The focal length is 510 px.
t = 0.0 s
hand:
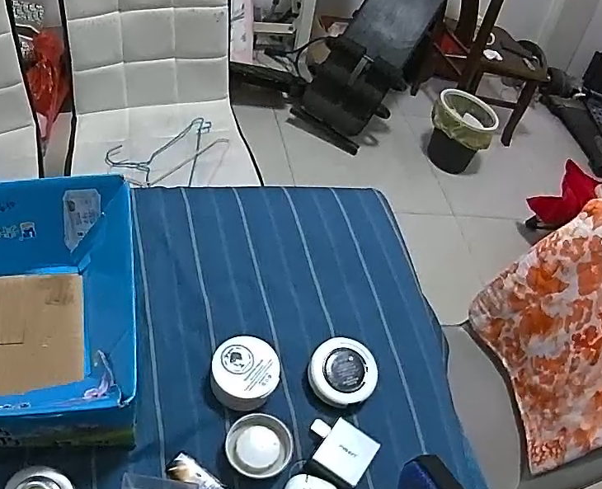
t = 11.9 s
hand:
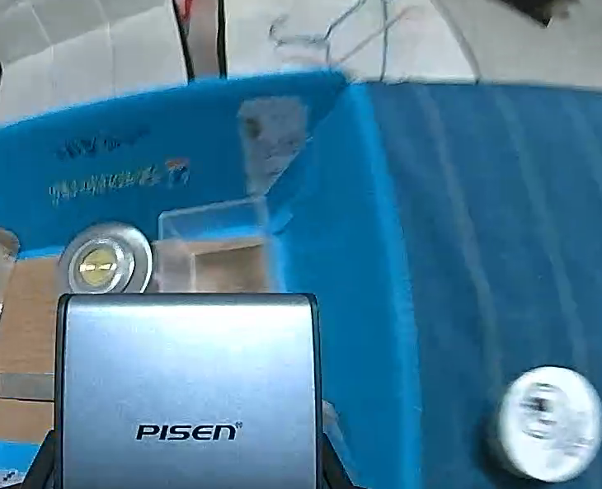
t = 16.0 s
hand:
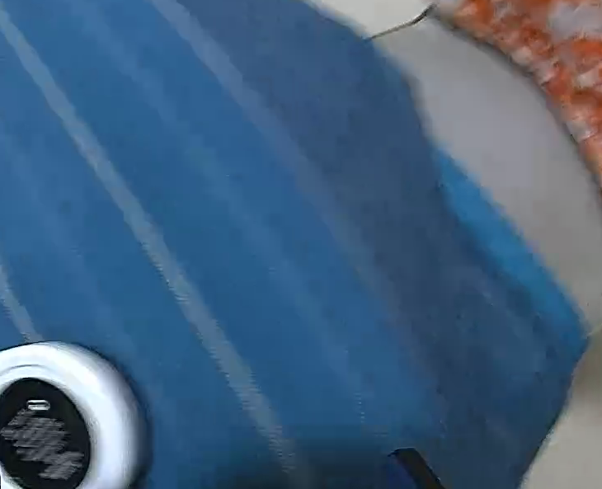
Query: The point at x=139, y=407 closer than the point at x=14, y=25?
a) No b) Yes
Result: b
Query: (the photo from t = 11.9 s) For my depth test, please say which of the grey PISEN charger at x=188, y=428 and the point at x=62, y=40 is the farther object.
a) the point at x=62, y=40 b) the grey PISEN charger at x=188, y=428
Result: a
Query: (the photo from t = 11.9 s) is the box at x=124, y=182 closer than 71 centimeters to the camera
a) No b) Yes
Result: b
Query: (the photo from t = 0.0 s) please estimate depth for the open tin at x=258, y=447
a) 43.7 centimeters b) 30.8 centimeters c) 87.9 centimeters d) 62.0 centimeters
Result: a
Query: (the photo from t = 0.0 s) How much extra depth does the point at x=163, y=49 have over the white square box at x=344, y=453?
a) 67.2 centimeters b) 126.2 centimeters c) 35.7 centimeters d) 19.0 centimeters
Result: a
